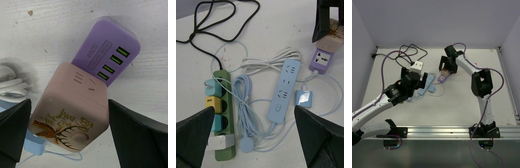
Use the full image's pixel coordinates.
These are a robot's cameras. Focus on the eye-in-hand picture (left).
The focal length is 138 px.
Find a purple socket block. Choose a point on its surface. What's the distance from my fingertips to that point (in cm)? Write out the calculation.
Where the fingertips would meet: at (68, 102), depth ~ 14.9 cm
Purple socket block: at (109, 52), depth ~ 13.4 cm
Forward = object depth - fingertip depth = 13.4 - 14.9 = -1.5 cm
Right of the fingertips ~ 4.0 cm
Down from the fingertips ~ -5.0 cm
Distance = sqrt(forward**2 + right**2 + down**2) = sqrt((-1.5)**2 + 4.0**2 + (-5.0)**2) = 6.6 cm
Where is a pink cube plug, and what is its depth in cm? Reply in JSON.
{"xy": [70, 115], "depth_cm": 10.9}
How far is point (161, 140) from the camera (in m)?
0.06
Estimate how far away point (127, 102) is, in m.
0.19
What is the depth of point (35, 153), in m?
0.27
